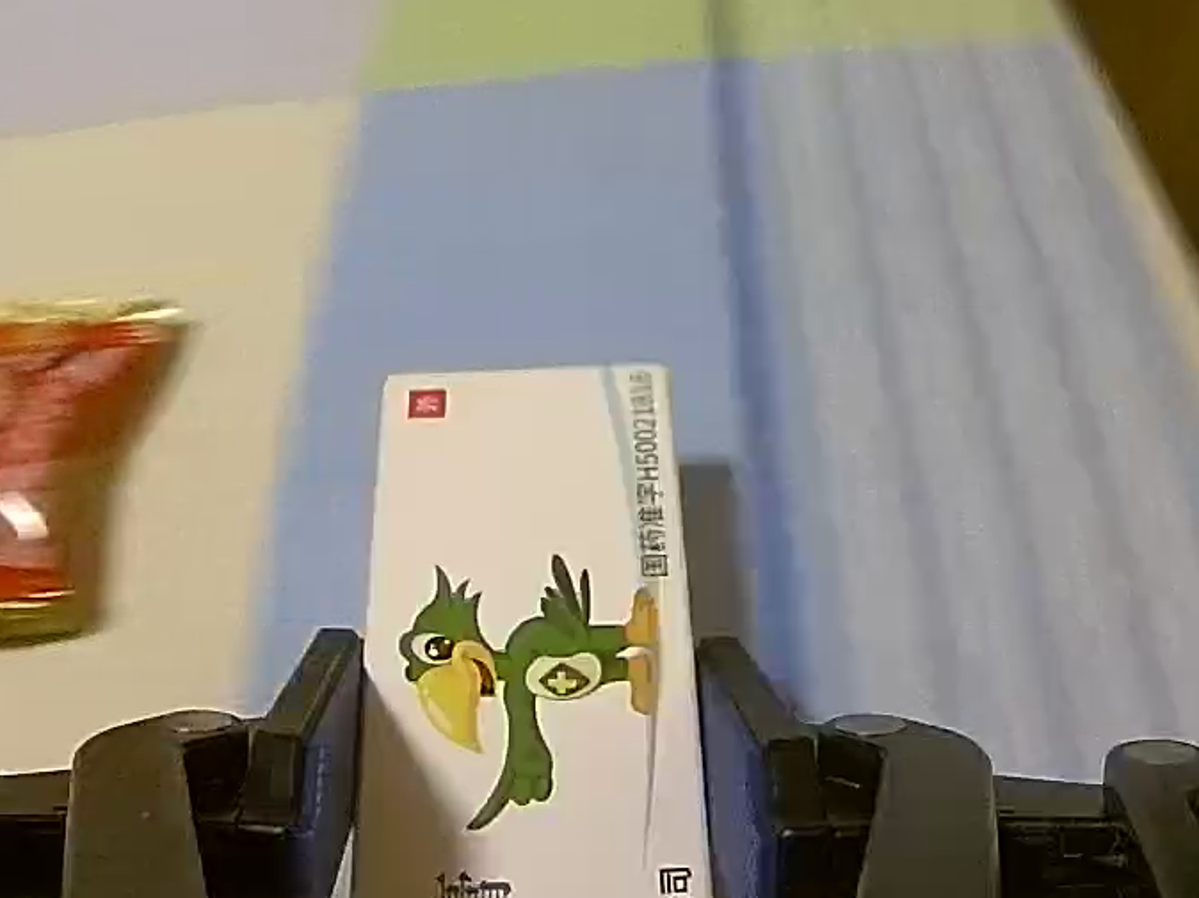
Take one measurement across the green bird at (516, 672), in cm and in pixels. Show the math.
Actual size ≈ 2.5 cm
Edges: (425, 711), (655, 615)
Size in pixels = √((655 - 425)² + (711 - 615)²) = 249 px
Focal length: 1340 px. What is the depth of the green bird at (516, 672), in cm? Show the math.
Distance from the camera = focal length · actual size / size in pixels = 1340 · 2.5 / 249 = 13.5 cm
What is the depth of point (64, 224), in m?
0.258
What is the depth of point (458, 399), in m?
0.152
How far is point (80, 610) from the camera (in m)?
0.196
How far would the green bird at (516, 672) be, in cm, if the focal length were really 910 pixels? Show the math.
Distance from the camera = focal length · actual size / size in pixels = 910 · 2.5 / 249 = 9.1 cm
